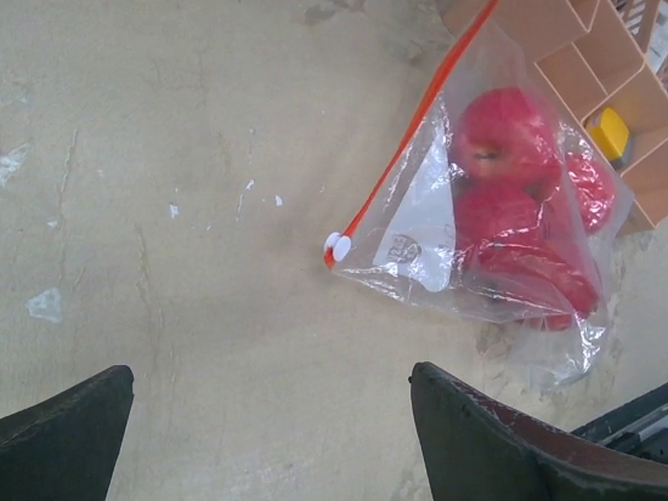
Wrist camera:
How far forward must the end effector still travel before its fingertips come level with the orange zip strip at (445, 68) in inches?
10.1 inches.

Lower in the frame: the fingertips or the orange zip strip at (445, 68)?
The fingertips.

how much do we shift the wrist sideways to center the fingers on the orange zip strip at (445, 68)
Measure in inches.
Right by 4.5 inches.

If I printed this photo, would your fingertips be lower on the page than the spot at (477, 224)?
Yes.

